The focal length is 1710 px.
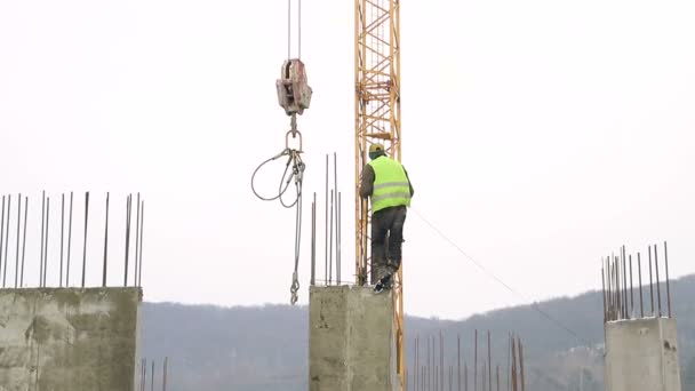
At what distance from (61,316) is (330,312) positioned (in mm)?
2366

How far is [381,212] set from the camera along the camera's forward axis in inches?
614

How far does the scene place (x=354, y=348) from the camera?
46.2 ft

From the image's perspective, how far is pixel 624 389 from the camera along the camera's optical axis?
22656 mm

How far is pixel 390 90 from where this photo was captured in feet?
157

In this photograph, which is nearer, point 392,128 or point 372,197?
point 372,197

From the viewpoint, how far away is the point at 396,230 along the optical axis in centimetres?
1557

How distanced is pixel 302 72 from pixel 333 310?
17.9ft

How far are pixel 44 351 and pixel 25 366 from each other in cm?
20

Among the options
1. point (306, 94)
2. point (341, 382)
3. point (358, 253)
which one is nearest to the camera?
point (341, 382)

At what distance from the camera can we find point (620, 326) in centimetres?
2287

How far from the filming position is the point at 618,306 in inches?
968

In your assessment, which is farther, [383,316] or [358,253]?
[358,253]

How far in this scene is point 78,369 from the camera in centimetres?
1445

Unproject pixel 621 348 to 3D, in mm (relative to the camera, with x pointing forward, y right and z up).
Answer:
(22797, 3658, -2039)

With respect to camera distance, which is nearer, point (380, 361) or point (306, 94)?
point (380, 361)

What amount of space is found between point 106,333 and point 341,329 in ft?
6.75

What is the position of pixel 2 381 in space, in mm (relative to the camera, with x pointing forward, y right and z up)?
(14539, -2937, -1583)

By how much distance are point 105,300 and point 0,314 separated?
94 centimetres

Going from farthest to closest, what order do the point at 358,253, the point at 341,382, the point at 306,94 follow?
the point at 358,253
the point at 306,94
the point at 341,382

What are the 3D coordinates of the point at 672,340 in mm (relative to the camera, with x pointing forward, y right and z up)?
(21906, 4176, -1857)

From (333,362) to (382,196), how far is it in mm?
2010

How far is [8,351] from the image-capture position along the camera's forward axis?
14648mm
